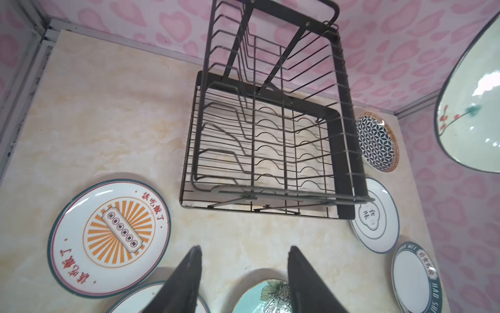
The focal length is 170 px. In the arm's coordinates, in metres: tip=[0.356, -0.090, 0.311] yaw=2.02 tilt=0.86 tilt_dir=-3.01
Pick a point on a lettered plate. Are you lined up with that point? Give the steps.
Lettered plate: at (110, 234)
Where the gripper would land if lowered straight down: (193, 230)
Offset right in the picture: about -0.145 m
Offset up in the picture: about -0.003 m
Picture right, in the arm's axes = (cos(yaw), sin(yaw)) = (cos(2.02), sin(2.02)) = (-0.434, 0.901)
Picture up, in the arm's axes = (-sin(yaw), cos(yaw)) = (-0.901, -0.434)
Move = offset right * picture right + offset up * picture up = -0.145 * (-0.434, 0.901) + (-0.003) * (-0.901, -0.434) = (0.066, -0.129) m
Goal = tip + move = (0.356, -0.090) + (0.066, -0.129) = (0.422, -0.219) m
Distance to move = sqrt(0.066^2 + (-0.129)^2) = 0.145 m
Lined up (within 0.02 m)? 0.145 >= 0.02, so no
